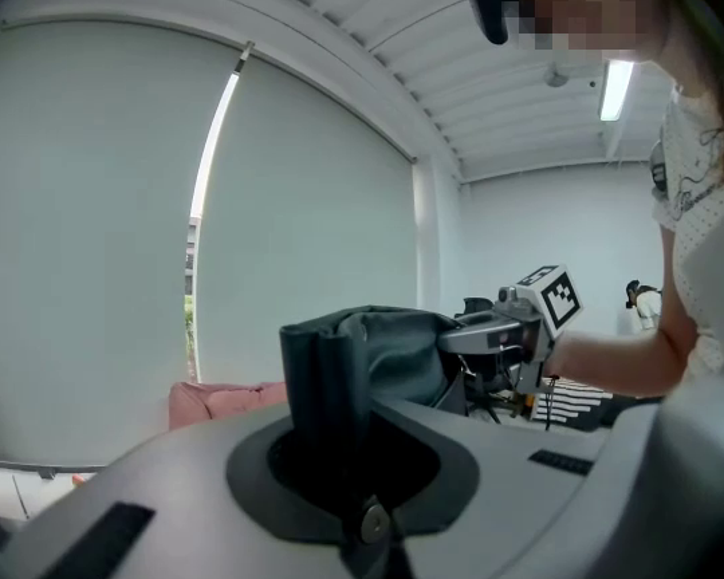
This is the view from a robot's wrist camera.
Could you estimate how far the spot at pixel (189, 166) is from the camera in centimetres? 56.5
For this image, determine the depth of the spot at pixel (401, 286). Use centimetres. 161.6
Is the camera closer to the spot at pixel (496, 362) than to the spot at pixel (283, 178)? yes
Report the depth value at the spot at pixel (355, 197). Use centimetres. 125.5
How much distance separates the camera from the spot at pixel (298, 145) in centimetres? 93.8
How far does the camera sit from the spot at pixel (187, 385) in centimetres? 48.5
